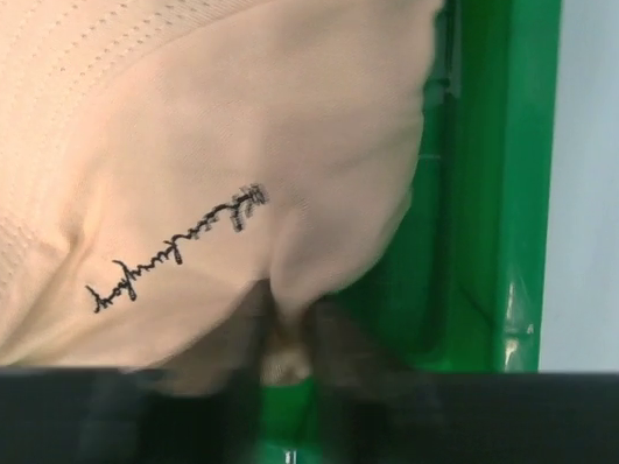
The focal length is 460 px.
Estimate the distance that separates the surface at column 246, row 323 and the surface at column 140, row 300. [cm]
6.9
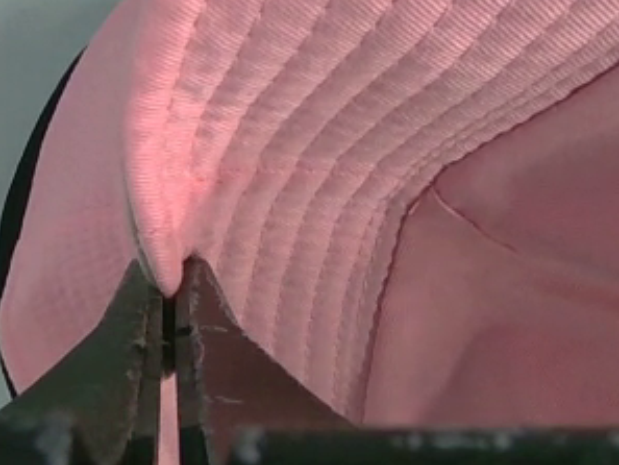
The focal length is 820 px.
Estimate the distance that separates the surface at column 36, row 457 and the surface at column 528, row 151. [cm]
22.0
